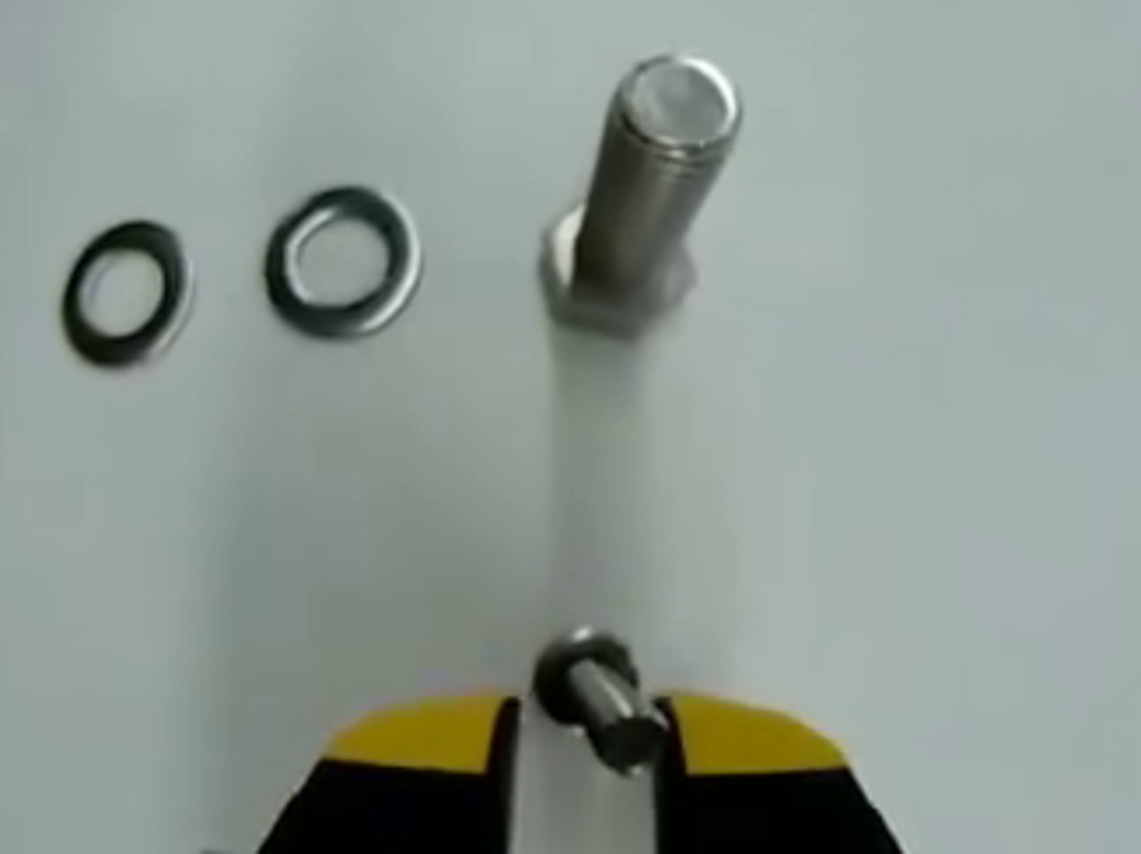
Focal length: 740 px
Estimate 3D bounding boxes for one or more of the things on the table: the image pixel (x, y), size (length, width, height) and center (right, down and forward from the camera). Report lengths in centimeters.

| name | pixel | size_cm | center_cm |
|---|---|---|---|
| large metal bolt | [617, 264] | [2.7, 2.2, 6.6] | [1.0, -3.6, 12.6] |

